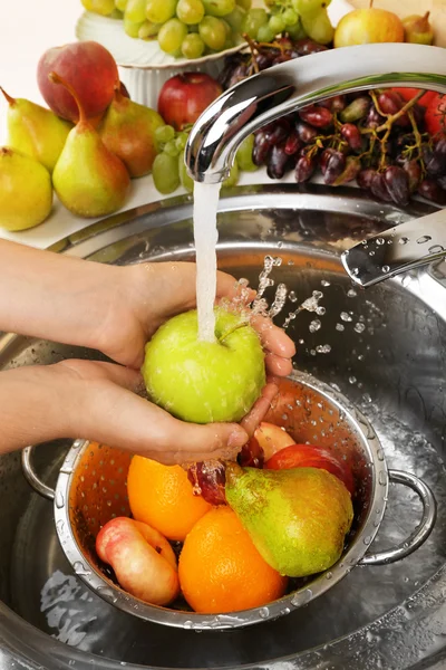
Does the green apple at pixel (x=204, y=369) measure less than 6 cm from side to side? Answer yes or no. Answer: no
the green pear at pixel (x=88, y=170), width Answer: 5.9 cm
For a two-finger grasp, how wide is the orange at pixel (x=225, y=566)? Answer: 6.7 cm
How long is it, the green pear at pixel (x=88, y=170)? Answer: 12.6 cm
